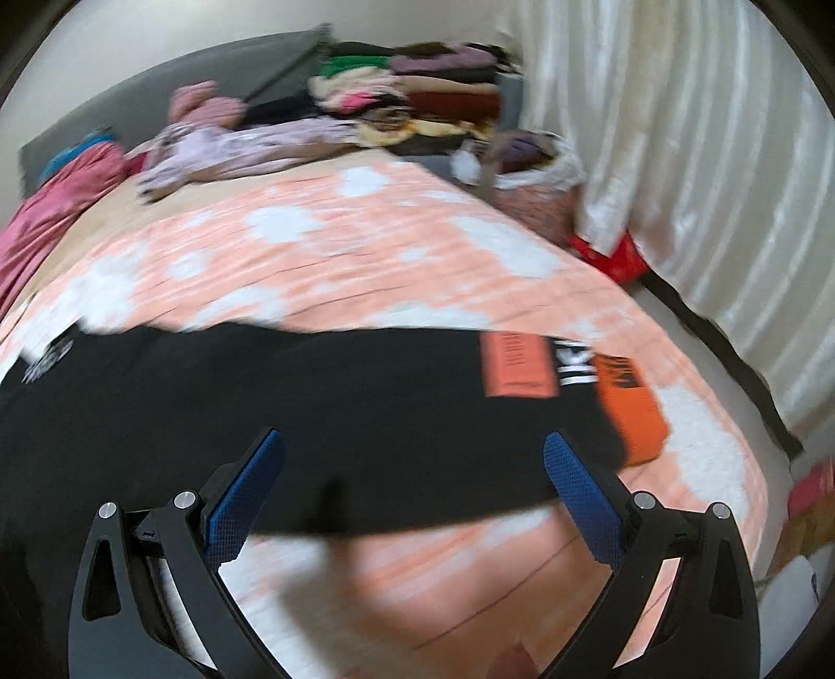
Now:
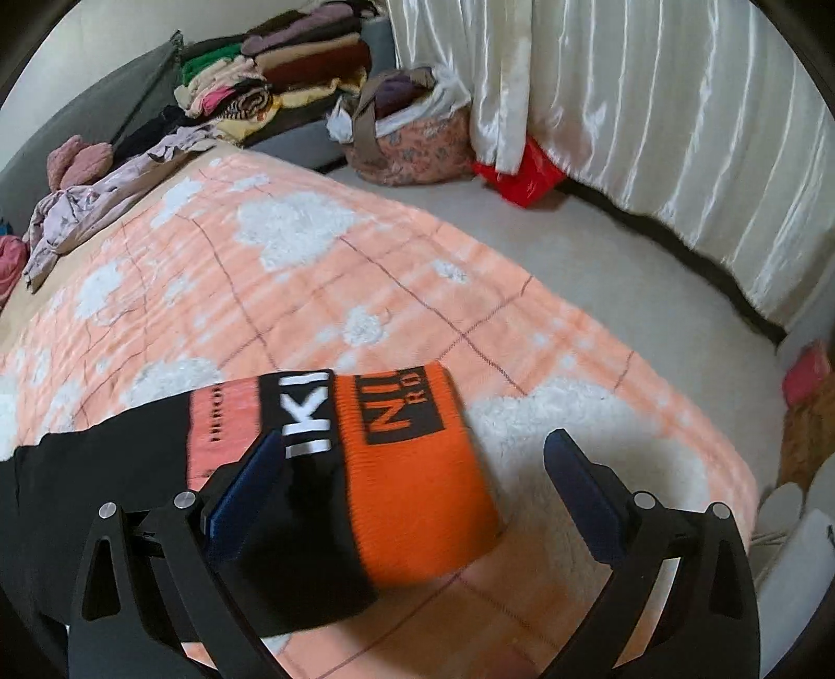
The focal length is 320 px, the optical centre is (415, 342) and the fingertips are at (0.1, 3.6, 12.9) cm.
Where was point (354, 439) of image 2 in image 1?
[606, 380]
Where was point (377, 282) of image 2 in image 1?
[590, 307]
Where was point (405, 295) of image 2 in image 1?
[606, 320]
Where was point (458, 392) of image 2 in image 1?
[643, 374]
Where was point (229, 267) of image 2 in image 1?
[473, 258]
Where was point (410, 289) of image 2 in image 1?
[607, 317]
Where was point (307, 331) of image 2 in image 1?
[558, 321]
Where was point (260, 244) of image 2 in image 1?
[493, 252]
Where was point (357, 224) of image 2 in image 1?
[564, 266]
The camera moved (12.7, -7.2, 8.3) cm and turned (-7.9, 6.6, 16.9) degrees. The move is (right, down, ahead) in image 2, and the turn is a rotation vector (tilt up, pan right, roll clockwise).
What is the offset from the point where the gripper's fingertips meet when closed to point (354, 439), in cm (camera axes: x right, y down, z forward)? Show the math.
In image 1: (606, 380)
Lens distortion: too large to triangulate
Estimated depth ≈ 11.6 cm
Right of the camera = (x − centre x) × depth / focal length = (354 − 415) × 11.6 / 320 = -2.2 cm
Down from the camera = (y − centre y) × depth / focal length = (439 − 342) × 11.6 / 320 = 3.5 cm
From the fingertips = (right, down, depth) − fingertips = (-2.2, 3.5, 11.6) − (0.1, 3.6, 12.9) = (-2.3, -0.1, -1.3) cm
Between the fingers? maybe
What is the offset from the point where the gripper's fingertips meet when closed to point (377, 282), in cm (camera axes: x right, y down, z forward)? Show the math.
In image 1: (590, 307)
Lens distortion: too large to triangulate
Estimated depth ≈ 17.4 cm
Right of the camera = (x − centre x) × depth / focal length = (377 − 415) × 17.4 / 320 = -2.1 cm
Down from the camera = (y − centre y) × depth / focal length = (282 − 342) × 17.4 / 320 = -3.3 cm
From the fingertips = (right, down, depth) − fingertips = (-2.1, -3.3, 17.4) − (0.1, 3.6, 12.9) = (-2.2, -6.9, 4.5) cm
Between the fingers? no
